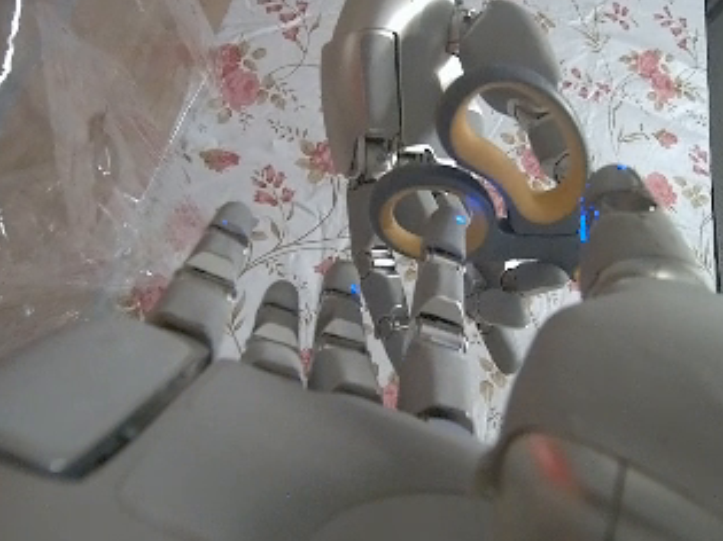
The camera depth at the spot at pixel column 483, row 234 is 20.8 cm.
The distance from the camera to the spot at pixel column 554, row 218 is 19.8 cm.
The depth of the spot at pixel column 60, row 26 exceeds that of the spot at pixel column 428, row 134 by 14.7 cm.
The spot at pixel column 129, row 267 has a depth from the camera of 65.0 cm.
The spot at pixel column 613, row 1 lies at roughly 94.1 cm from the camera.
In this image, the depth of the spot at pixel column 292, row 95 is roughly 76.6 cm.
